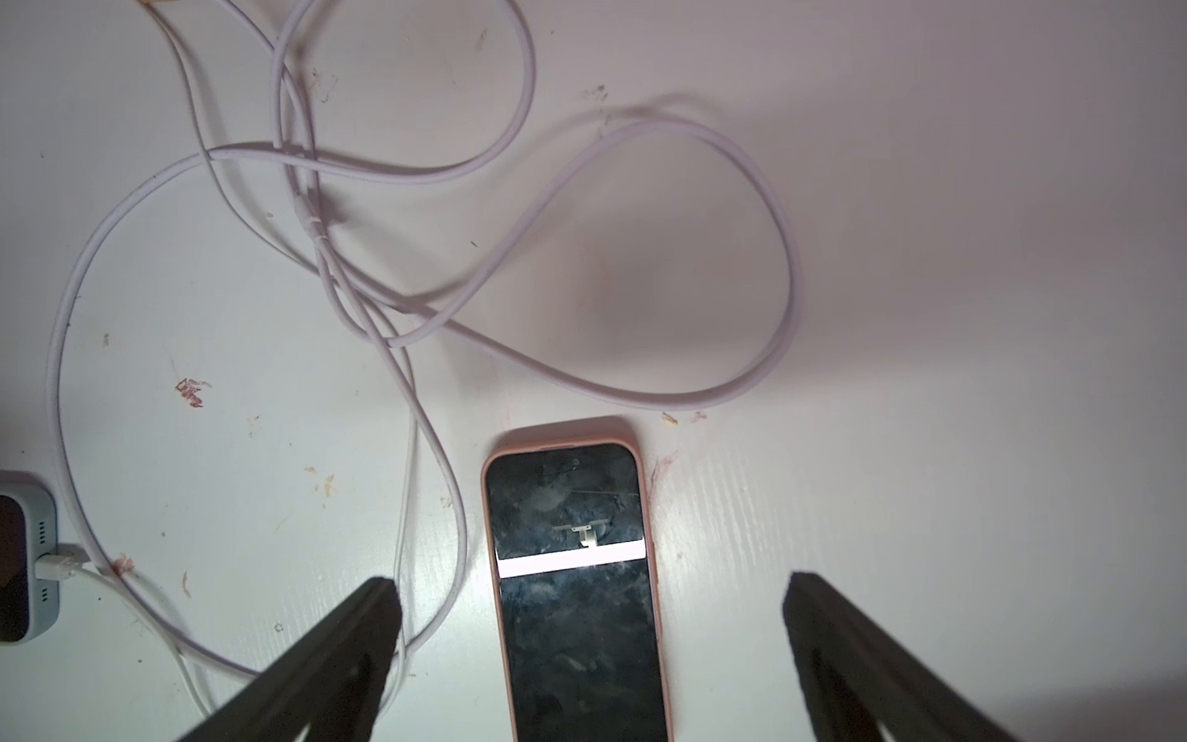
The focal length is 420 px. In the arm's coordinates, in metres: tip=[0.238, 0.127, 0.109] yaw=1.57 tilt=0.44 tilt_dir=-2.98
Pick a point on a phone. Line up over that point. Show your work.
Phone: pixel (562, 493)
Going straight down, the gripper lands at: (605, 480)
Error right in the image ≈ -0.019 m
Error up in the image ≈ -0.006 m
Image right, in the arm's axes = (cos(yaw), sin(yaw)) = (cos(1.57), sin(1.57)) = (0.001, 1.000)
Image up, in the arm's axes = (-sin(yaw), cos(yaw)) = (-1.000, 0.001)
Move = error right × image right + error up × image up = -0.019 × (0.001, 1.000) + (-0.006) × (-1.000, 0.001) = (0.006, -0.019) m
New position = tip + move = (0.238, 0.127) + (0.006, -0.019) = (0.244, 0.108) m
Length of the move = √(0.006² + (-0.019)²) = 0.01992 m
Lined up before the move (within 0.02 m)? 0.01992 < 0.02, so yes
